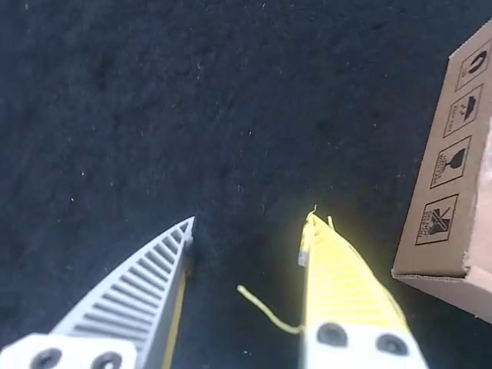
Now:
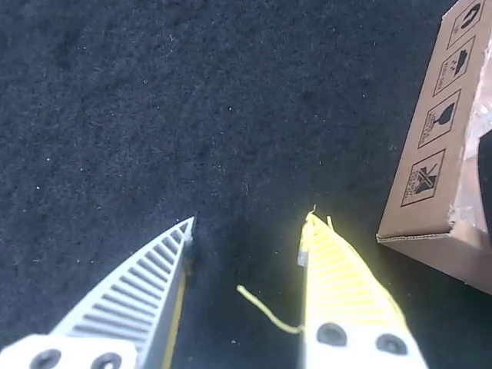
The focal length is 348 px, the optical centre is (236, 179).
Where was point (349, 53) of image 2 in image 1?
[362, 85]
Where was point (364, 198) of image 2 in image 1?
[371, 222]
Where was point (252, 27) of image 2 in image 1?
[273, 58]
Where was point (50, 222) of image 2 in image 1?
[82, 231]
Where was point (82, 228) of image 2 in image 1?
[111, 238]
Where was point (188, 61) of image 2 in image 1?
[213, 88]
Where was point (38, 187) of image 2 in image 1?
[72, 199]
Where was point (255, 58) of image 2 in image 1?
[275, 86]
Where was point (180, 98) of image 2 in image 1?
[204, 121]
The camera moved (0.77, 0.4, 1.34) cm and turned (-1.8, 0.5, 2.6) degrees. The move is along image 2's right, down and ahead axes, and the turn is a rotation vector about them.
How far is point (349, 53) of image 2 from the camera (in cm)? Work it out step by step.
In image 1: (362, 85)
Lens distortion: small
With the camera's turn undone = (362, 85) rotated by (1.8, -0.5, -2.6) degrees = (355, 68)
Shift in y = 68 − 53 = 15 px
Pixels from centre = 68 − 179 = -111 px
Depth = (focal length × move down − pixels from centre × move ahead) ÷ shift = (348 × 0.4 − (-111) × 1.34) ÷ 15 = (139.2 − (-148.74)) ÷ 15 = 287.94 ÷ 15 = 19.2 cm
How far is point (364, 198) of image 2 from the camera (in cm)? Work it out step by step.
In image 1: (371, 222)
Lens distortion: small
With the camera's turn undone = (371, 222) rotated by (1.8, -0.5, -2.6) degrees = (369, 205)
Shift in y = 205 − 198 = 7 px, too small to triangulate
Depth by eye ≈ 17.4 cm
